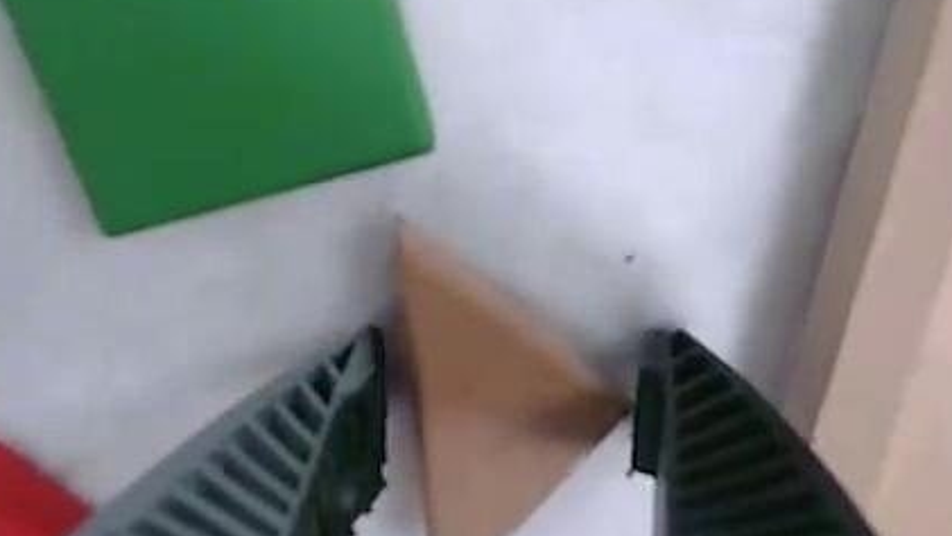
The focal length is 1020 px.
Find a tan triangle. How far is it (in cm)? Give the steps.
Pixel: (509, 403)
Edges: (416, 416), (611, 395)
Size in the image = √((611 − 416)² + (416 − 395)²) = 196 px
True size ≈ 2.2 cm
Depth = focal length × true size / size in the image = 1020 × 2.2 / 196 = 11.4 cm
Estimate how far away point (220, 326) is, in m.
0.12
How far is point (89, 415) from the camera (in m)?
0.12
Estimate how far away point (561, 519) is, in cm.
12.6
